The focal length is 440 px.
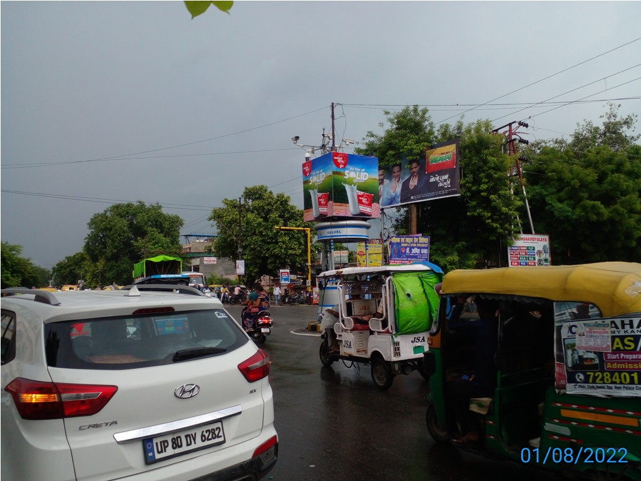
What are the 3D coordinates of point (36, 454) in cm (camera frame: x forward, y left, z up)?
(239, 154, -116)

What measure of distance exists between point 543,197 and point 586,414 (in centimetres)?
2598

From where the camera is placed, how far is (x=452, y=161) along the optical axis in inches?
891

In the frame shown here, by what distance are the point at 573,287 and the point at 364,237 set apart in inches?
784

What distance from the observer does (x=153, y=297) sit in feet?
11.6

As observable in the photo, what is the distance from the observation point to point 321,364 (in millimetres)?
9750

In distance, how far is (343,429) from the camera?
546 centimetres

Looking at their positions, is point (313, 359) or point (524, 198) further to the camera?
point (524, 198)

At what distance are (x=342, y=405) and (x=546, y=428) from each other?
3.58 metres

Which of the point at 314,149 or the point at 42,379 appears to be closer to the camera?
the point at 42,379

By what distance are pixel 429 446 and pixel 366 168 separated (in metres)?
19.7

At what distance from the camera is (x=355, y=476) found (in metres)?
4.12

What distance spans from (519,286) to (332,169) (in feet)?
63.5

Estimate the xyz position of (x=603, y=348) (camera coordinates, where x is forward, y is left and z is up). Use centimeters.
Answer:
(303, -195, -74)

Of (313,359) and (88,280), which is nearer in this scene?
(313,359)

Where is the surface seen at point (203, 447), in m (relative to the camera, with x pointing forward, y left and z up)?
(2.88, 0.77, -1.35)

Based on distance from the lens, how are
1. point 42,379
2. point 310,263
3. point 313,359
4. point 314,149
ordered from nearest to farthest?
point 42,379 < point 313,359 < point 314,149 < point 310,263

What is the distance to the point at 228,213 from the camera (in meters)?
41.5

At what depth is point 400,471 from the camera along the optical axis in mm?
4199

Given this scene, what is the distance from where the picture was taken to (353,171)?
23.0 m

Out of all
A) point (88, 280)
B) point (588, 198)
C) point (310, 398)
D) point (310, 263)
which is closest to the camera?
point (310, 398)

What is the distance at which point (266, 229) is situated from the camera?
126 feet

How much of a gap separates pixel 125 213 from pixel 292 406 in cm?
6582
